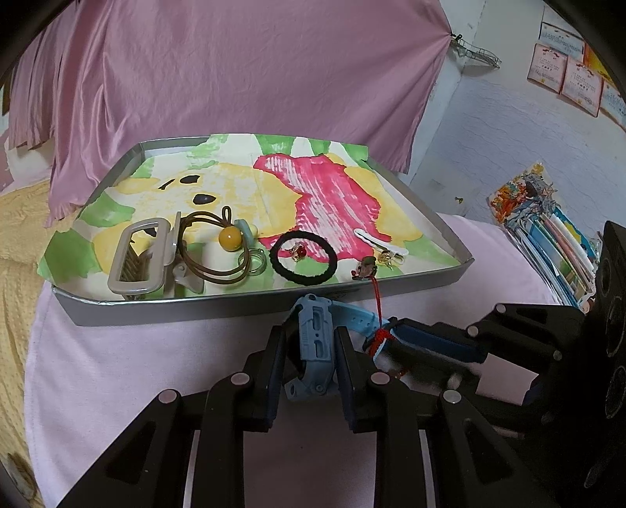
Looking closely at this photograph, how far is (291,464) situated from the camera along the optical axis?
3.71 inches

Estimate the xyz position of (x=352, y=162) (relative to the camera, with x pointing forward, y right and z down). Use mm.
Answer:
(332, 64, -166)

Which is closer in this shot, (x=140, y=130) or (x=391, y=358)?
(x=391, y=358)

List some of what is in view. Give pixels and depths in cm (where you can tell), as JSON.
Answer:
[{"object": "grey tray", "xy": [176, 309], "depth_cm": 11.2}, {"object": "yellow bead", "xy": [229, 238], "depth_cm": 16.4}, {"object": "red cord bracelet", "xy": [378, 313]}, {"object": "light-blue watch", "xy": [315, 344], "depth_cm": 10.7}, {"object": "black hair tie", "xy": [303, 278]}, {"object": "white clip", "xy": [380, 242], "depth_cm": 22.3}]

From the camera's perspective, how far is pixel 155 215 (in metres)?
0.182

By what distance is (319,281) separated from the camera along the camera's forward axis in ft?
0.573

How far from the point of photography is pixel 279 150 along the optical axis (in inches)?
11.65

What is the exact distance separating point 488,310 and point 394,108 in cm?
101.9

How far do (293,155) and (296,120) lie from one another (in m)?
0.658

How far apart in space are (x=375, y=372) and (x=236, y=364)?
7.9 centimetres

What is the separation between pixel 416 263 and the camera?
0.225 metres

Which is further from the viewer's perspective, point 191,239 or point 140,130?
point 140,130

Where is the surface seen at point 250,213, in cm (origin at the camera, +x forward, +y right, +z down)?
(21.6, -5.5, -5.5)

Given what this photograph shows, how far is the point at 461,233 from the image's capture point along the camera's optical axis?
33.3cm

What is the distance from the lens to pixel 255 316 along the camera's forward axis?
0.484 feet

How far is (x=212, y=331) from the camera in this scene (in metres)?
0.133

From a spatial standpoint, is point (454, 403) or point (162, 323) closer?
point (454, 403)

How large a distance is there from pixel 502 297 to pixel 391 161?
104.9 centimetres
